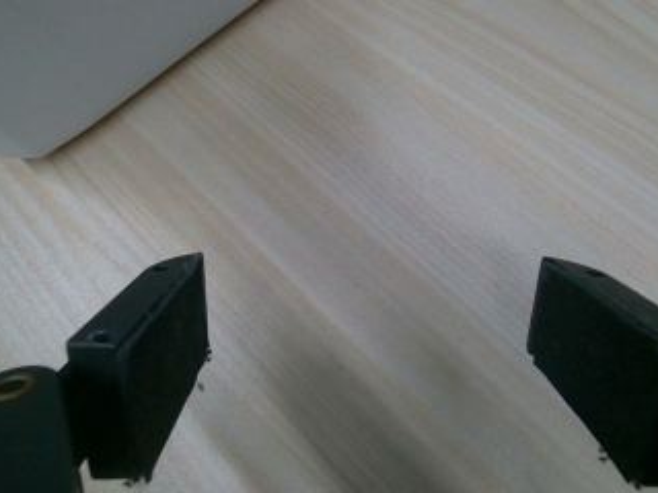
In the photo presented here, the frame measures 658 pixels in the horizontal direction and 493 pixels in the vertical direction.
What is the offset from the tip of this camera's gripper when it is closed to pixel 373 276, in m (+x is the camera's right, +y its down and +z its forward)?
(0.006, 0.001, 0.024)

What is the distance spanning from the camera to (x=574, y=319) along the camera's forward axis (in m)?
0.084

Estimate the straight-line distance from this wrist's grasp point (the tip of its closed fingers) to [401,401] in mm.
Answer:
39

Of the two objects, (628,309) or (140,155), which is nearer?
(628,309)

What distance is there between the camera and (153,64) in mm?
148

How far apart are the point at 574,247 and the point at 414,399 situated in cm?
6.8

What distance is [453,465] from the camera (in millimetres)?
120

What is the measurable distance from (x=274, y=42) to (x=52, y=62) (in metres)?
0.074

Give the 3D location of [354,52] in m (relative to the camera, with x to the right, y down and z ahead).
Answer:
(0.009, -0.070, 0.162)

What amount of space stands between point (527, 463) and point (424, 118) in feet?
0.359

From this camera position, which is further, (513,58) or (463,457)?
(513,58)

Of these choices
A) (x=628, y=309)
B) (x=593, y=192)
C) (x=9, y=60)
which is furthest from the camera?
(x=593, y=192)

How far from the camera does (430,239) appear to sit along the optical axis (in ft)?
0.458

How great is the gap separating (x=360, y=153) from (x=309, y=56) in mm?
43

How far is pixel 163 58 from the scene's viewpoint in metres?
0.149

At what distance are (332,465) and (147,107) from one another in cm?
13.1

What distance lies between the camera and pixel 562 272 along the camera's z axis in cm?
8.8

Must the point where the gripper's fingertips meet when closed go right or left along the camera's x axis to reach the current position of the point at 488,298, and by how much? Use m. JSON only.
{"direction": "right", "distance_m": 0.040}

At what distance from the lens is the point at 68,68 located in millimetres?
127

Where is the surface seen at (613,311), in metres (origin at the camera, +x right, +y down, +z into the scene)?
(0.047, 0.011, 0.074)

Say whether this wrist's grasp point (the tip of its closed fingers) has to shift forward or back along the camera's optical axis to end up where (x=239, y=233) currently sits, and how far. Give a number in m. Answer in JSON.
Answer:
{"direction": "forward", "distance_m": 0.029}

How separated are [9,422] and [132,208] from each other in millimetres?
101

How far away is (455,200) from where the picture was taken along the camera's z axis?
0.471ft

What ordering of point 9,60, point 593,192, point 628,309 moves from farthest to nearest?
point 593,192 > point 9,60 > point 628,309

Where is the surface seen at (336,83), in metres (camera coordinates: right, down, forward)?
(0.002, -0.058, 0.158)

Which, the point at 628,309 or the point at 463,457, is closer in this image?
the point at 628,309

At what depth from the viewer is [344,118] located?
0.503ft
